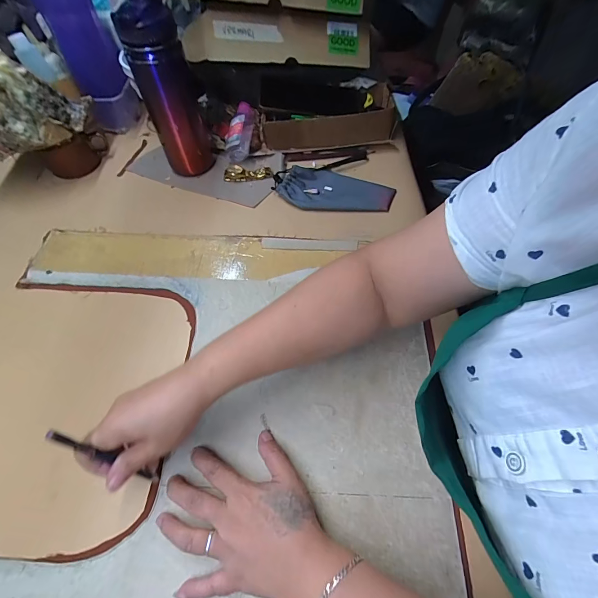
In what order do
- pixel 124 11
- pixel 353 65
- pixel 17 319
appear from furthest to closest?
pixel 353 65 > pixel 17 319 > pixel 124 11

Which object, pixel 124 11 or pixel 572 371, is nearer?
pixel 572 371

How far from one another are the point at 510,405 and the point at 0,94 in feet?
2.198

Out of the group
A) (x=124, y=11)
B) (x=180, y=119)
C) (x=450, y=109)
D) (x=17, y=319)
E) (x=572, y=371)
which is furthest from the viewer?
(x=450, y=109)

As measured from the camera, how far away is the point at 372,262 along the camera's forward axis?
29.4 centimetres

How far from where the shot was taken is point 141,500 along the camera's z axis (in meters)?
0.318

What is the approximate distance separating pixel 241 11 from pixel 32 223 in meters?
0.453

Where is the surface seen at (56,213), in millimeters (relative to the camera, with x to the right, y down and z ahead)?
(-390, -138, 546)

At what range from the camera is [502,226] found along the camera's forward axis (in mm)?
208

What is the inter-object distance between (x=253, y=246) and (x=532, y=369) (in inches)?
14.28

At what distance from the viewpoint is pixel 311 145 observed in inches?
22.82

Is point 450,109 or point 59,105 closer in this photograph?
point 59,105

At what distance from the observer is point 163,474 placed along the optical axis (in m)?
0.329

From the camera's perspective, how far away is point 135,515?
31.2 centimetres

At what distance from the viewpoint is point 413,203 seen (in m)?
0.531

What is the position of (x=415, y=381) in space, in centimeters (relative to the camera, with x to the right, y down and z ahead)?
(12.9, 9.0, 36.4)

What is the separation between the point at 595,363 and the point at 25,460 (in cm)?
50.3

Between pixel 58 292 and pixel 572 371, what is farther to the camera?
pixel 58 292

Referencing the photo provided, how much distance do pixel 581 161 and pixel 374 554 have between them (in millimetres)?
326

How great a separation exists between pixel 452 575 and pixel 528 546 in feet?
0.442

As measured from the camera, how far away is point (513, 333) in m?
0.203

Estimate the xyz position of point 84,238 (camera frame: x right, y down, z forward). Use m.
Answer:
(-0.304, -0.086, 0.481)

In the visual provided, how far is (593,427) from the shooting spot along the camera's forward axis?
0.164m
